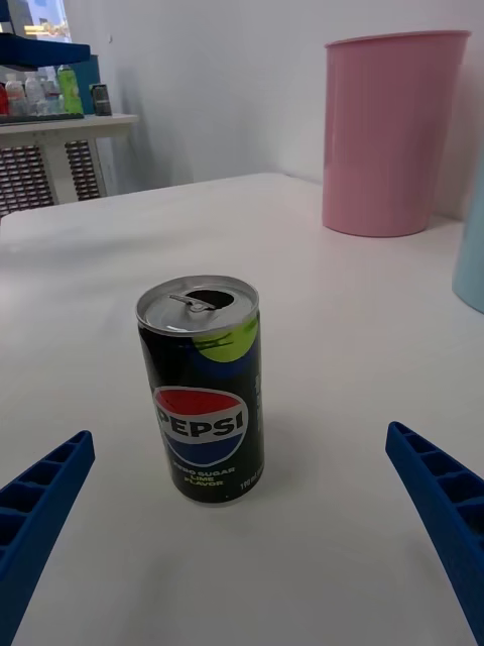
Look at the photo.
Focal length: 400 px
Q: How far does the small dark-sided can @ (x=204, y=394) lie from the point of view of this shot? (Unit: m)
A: 0.161
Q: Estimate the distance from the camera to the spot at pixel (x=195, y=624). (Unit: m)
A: 0.154
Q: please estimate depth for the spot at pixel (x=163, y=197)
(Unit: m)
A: 0.789
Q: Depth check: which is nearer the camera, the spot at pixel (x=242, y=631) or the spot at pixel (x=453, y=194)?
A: spot at pixel (x=242, y=631)
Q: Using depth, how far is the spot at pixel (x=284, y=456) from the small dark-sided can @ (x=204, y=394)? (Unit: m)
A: 0.087
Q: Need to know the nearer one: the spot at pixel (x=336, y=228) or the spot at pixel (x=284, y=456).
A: spot at pixel (x=284, y=456)
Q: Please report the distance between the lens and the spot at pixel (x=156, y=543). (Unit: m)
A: 0.183
